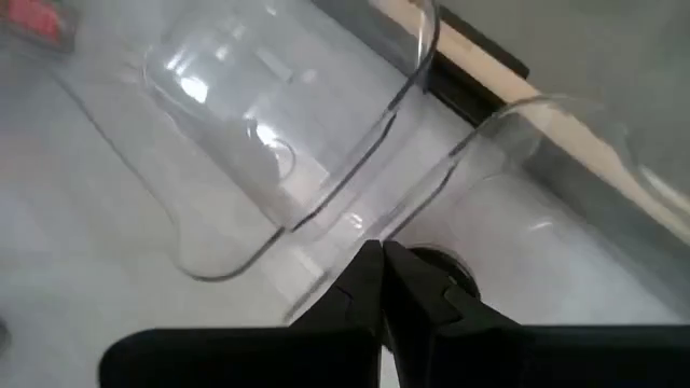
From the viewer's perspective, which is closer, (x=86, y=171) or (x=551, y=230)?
(x=551, y=230)

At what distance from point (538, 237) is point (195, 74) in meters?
0.296

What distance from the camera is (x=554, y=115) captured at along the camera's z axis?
0.214 metres

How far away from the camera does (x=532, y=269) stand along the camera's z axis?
0.724 ft

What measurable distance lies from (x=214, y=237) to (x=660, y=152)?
31.3cm

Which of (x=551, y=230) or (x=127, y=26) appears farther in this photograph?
(x=127, y=26)

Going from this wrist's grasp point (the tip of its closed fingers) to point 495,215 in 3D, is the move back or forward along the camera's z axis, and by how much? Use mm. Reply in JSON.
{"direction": "forward", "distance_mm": 120}

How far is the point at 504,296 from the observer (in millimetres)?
224

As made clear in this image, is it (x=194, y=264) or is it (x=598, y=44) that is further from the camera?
(x=194, y=264)

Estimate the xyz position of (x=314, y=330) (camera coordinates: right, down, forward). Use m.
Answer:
(-0.004, 0.014, 0.036)

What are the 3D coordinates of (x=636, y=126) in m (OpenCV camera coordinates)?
(0.177, -0.042, 0.213)

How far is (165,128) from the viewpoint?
30.4 centimetres

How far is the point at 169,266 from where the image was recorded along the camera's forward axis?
0.959 ft

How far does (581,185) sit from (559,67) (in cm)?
8.1

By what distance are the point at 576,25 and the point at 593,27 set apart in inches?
0.40

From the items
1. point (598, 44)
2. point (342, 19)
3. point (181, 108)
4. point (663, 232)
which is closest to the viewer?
point (663, 232)

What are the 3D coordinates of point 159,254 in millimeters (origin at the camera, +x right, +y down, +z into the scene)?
(-163, 51, 296)

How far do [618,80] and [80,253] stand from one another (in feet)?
1.469

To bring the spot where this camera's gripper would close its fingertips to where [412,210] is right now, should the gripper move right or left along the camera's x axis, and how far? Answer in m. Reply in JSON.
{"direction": "right", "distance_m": 0.033}

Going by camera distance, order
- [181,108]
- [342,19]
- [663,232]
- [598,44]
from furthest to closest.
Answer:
[181,108] > [342,19] > [598,44] > [663,232]

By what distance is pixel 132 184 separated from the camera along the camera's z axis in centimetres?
30.9

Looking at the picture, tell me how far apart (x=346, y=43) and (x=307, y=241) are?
15.3 cm

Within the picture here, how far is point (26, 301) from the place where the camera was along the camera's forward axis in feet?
1.082

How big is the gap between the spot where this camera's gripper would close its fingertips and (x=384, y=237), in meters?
0.140

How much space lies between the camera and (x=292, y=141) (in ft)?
0.890

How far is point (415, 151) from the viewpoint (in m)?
0.246

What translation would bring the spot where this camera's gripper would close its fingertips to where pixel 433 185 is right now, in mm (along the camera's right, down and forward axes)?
(47, -25, 132)
